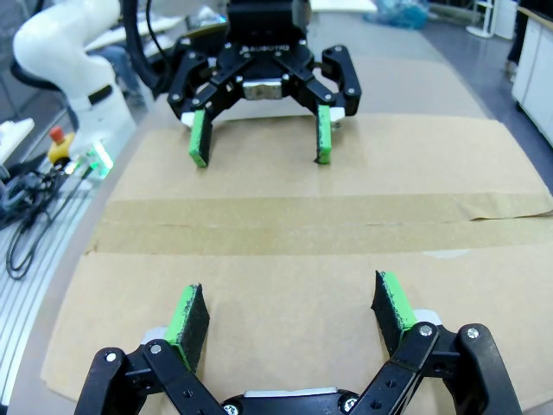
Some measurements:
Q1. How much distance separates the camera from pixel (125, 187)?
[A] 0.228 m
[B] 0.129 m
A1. [A] 0.228 m

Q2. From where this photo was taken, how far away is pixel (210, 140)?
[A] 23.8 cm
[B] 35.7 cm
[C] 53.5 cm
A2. [A] 23.8 cm

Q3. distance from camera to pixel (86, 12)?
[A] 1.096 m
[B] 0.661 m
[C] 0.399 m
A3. [C] 0.399 m

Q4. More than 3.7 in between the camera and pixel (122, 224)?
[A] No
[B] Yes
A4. [B] Yes

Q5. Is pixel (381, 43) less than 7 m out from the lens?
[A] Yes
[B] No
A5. [A] Yes

